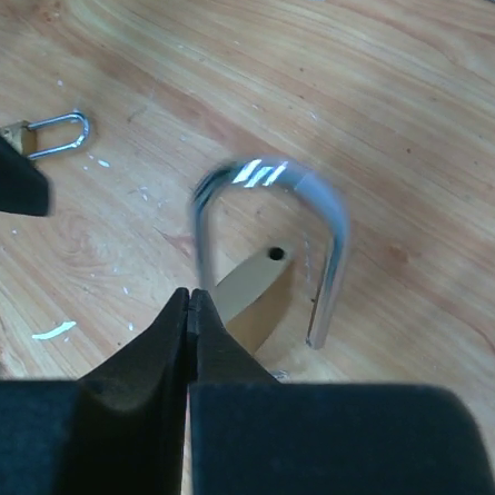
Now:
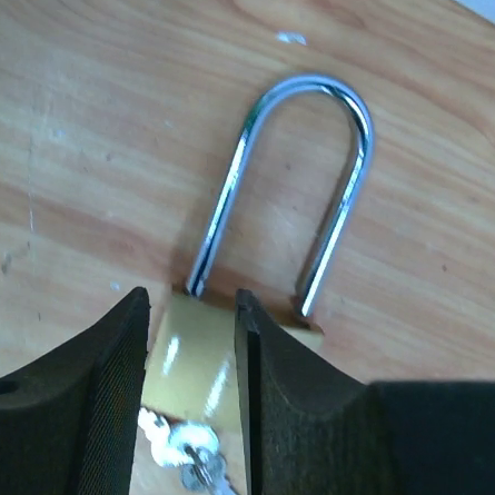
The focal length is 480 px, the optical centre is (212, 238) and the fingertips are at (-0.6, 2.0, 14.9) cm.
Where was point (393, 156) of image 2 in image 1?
[371, 65]
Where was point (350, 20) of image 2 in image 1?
out of view
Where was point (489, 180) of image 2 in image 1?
[448, 86]
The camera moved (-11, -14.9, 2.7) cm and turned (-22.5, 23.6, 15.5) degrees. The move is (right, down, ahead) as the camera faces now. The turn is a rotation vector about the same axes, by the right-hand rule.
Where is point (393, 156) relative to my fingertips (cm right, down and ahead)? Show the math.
Same point in image 1: (371, 65)
Lens distortion: small
Without the rotation = (371, 65) rotated by (22.5, -23.6, -15.5) degrees = (88, -207)
Disparity in y = -207 − 156 = -363 px
Pixels from centre = -207 − 238 = -445 px
Depth = (focal length × move down − pixels from centre × move ahead) / disparity = (480 × (-14.9) − (-445) × 2.7) / (-363) = (-7152 − (-1201.5)) / (-363) = -5950.5 / (-363) = 16.4 cm
Right of the camera = (x − centre x) × depth / focal length = (393 − 212) × 16.4 / 480 = 6.2 cm
Down from the camera = (y − centre y) × depth / focal length = (156 − 238) × 16.4 / 480 = -2.8 cm
From the fingertips = (right, down, depth) − fingertips = (6.2, -2.8, 16.4) − (-0.6, 2.0, 14.9) = (6.8, -4.8, 1.5) cm
Is that point where the fingertips would close? no
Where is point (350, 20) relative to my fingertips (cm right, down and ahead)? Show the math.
Same point in image 1: out of view, so can't triangulate
Estimated depth ≈ 15.0 cm
Right of the camera = (x − centre x) × depth / focal length = (350 − 212) × 15.0 / 480 = 4.3 cm
Down from the camera = (y − centre y) × depth / focal length = (20 − 238) × 15.0 / 480 = -6.8 cm
From the fingertips = (right, down, depth) − fingertips = (4.3, -6.8, 15.0) − (-0.6, 2.0, 14.9) = (4.9, -8.8, 0.1) cm
Is that point where the fingertips would close? no
